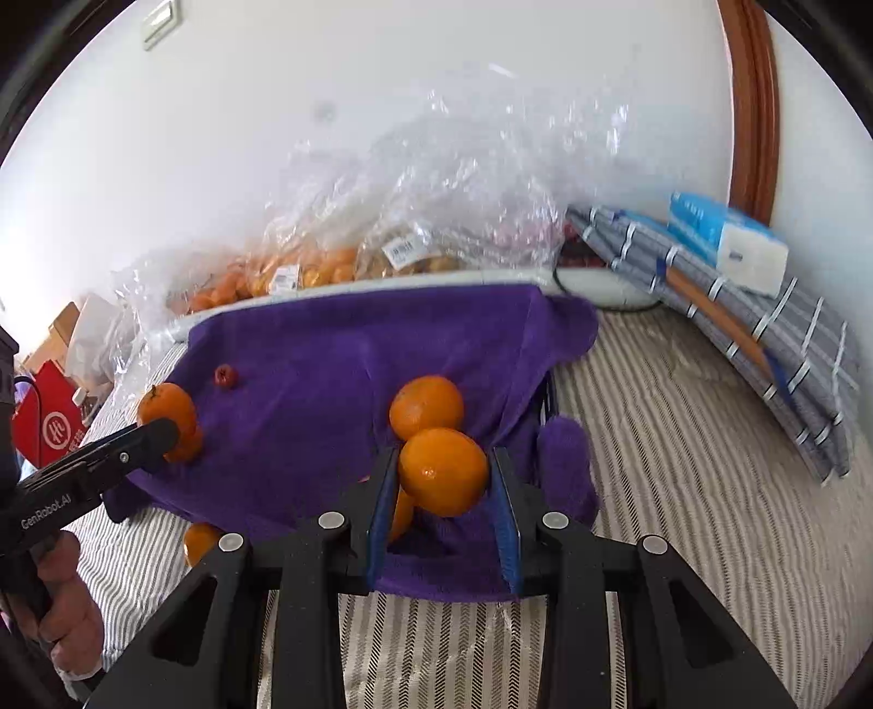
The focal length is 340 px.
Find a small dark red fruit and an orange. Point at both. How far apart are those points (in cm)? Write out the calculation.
Small dark red fruit: pixel (225, 375), depth ≈ 25.1 cm
Orange: pixel (443, 468), depth ≈ 10.3 cm
Offset across the image ≈ 19.2 cm
Depth offset = 25.1 − 10.3 = 14.8 cm
Distance = √(offset across the image² + depth offset²) = √(19.2² + 14.8²) = 24.2 cm
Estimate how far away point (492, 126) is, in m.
0.230
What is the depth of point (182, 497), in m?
0.144
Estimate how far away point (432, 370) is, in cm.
22.8
